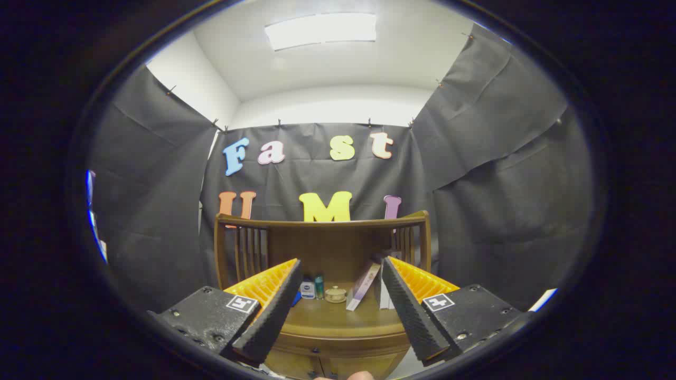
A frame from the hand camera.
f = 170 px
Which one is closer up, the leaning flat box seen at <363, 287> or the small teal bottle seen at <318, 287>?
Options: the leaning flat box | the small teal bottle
the leaning flat box
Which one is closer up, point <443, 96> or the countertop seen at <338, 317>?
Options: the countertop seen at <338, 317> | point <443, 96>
the countertop seen at <338, 317>
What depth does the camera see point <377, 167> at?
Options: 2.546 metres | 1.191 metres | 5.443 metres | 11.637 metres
1.191 metres
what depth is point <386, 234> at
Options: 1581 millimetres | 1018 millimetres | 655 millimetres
655 millimetres
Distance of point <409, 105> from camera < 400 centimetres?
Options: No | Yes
Yes
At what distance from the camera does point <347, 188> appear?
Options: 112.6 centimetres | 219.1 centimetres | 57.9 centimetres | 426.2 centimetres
112.6 centimetres
